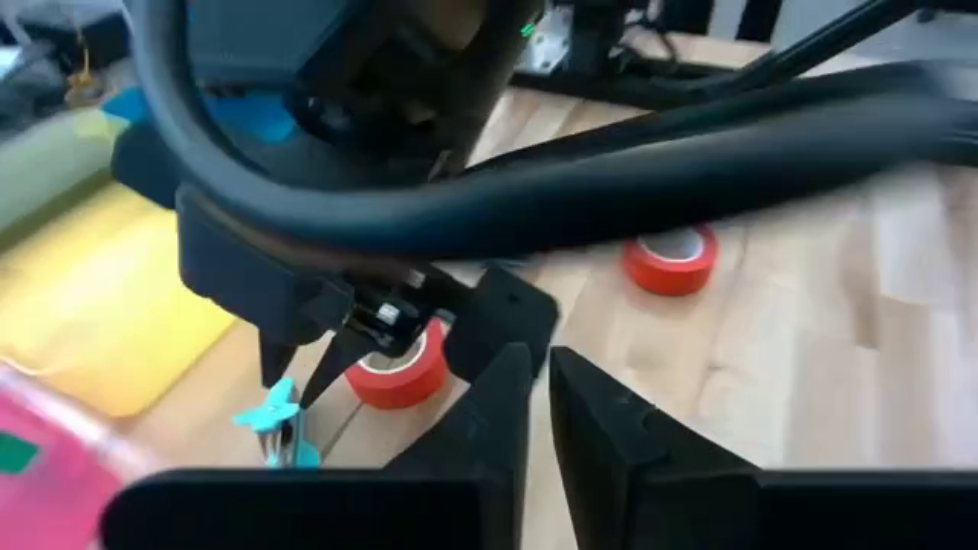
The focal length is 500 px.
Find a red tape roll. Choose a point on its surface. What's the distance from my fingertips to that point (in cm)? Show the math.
Where the fingertips would meet: pixel (539, 366), depth ≈ 11.0 cm
Red tape roll: pixel (670, 260), depth ≈ 31.9 cm
Forward = object depth - fingertip depth = 31.9 - 11.0 = 20.9 cm
Right of the fingertips ≈ 10.4 cm
Down from the fingertips ≈ -3.2 cm
Total distance = √(forward² + right² + down²) = √(20.9² + 10.4² + (-3.2)²) = 23.6 cm
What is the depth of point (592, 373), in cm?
9.0
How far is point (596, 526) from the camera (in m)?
0.073
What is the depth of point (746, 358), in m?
0.294
